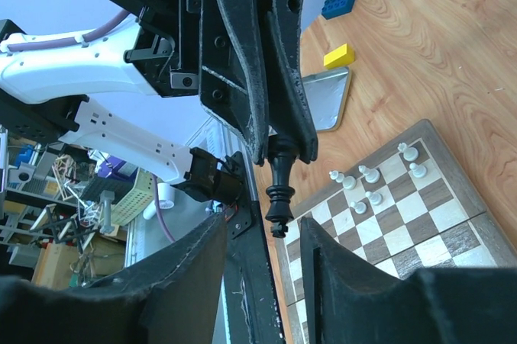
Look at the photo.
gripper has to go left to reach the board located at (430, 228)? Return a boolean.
false
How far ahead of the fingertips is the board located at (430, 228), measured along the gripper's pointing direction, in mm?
Along the gripper's pointing direction, the board located at (430, 228) lies ahead of the fingertips by 112 millimeters.
